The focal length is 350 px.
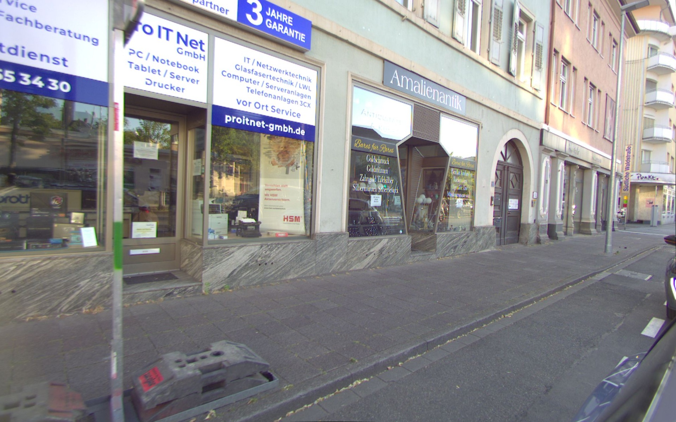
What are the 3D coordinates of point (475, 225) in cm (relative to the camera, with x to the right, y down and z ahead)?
(374, 48, 918)

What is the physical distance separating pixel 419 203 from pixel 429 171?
6.08 feet

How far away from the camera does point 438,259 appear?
25.2 feet

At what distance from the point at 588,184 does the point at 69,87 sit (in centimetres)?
1963

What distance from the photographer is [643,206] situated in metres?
33.6

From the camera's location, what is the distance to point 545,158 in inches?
469

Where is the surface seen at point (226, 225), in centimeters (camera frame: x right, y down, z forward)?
(-166, 28, 544)

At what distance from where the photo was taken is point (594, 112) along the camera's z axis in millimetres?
16320

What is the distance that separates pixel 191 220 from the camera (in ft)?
17.1

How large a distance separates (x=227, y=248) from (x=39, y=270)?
1925mm

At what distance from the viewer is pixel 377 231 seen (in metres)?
7.64

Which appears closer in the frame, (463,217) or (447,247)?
(447,247)

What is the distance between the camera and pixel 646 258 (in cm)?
967

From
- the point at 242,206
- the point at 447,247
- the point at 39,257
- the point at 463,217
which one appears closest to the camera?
the point at 39,257

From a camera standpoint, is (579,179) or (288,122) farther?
(579,179)

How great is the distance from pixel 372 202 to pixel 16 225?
5.16 metres

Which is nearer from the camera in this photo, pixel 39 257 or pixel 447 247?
pixel 39 257

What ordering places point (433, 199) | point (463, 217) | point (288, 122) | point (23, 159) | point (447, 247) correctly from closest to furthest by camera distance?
point (288, 122), point (447, 247), point (463, 217), point (433, 199), point (23, 159)

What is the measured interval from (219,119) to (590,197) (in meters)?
18.1

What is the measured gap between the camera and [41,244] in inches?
141

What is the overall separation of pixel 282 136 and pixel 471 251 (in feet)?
18.9

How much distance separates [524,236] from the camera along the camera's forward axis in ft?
38.4

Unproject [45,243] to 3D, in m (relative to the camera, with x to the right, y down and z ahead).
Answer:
(-2.98, 0.36, 3.62)
